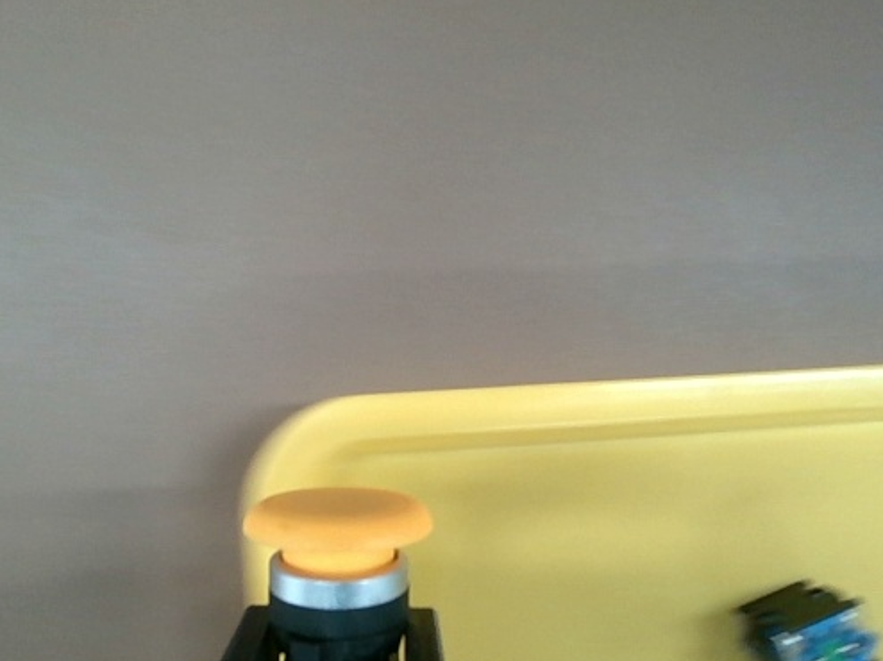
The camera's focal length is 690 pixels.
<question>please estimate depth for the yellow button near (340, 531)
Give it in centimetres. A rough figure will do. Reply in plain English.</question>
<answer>14 centimeters.</answer>
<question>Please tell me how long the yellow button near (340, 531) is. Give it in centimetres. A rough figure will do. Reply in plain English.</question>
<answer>Somewhere around 4 centimeters.</answer>
